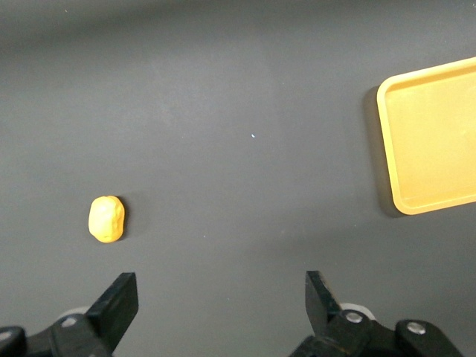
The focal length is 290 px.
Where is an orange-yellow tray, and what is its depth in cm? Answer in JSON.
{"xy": [427, 105], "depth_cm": 54.6}
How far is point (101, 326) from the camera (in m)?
0.114
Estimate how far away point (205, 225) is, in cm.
58.7
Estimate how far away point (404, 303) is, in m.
0.601
